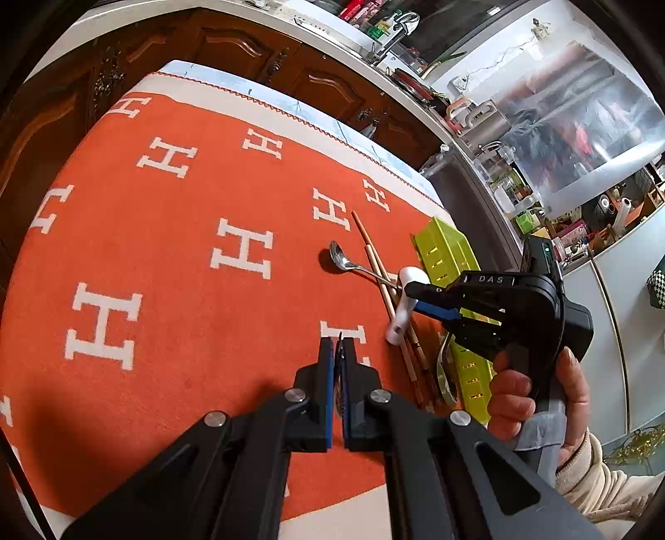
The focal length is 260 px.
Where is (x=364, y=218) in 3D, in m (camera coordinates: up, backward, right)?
(0.077, -0.303, 0.041)

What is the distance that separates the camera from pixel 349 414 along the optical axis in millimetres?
73

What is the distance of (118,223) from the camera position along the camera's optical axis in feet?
0.410

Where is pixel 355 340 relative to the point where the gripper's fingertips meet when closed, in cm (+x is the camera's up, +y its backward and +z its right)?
(-1.4, -7.8, 2.0)

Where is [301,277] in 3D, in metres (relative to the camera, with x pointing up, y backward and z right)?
(0.003, -0.204, -0.024)

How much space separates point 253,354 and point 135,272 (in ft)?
0.305

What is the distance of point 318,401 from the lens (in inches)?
3.07

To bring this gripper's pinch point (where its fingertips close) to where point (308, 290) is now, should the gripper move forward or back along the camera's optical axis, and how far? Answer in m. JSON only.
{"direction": "forward", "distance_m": 0.072}

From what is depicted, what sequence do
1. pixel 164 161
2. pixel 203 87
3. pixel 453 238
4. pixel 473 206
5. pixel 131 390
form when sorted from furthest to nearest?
1. pixel 473 206
2. pixel 453 238
3. pixel 203 87
4. pixel 164 161
5. pixel 131 390

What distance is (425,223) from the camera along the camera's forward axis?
1.412ft

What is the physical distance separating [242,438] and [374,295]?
0.201 m

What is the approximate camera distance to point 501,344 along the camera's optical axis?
19.0 cm

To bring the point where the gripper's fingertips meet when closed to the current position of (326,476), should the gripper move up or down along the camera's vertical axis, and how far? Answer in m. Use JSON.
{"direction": "down", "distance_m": 0.098}

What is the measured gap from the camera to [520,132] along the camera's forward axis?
0.864 meters

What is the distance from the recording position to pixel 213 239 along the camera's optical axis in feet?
0.555

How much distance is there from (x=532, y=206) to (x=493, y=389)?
3.309ft

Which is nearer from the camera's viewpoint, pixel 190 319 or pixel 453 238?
pixel 190 319

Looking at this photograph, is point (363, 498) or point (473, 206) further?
point (473, 206)

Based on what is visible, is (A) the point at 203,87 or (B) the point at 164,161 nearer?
(B) the point at 164,161

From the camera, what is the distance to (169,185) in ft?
0.530

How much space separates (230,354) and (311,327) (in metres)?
0.067

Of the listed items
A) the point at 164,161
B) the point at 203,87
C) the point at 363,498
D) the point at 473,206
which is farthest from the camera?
the point at 473,206

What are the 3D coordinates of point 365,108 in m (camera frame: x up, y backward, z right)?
(0.616, -0.754, 0.124)

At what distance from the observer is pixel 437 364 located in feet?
0.844

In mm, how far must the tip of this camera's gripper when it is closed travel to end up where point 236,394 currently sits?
65

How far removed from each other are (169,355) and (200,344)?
0.021 metres
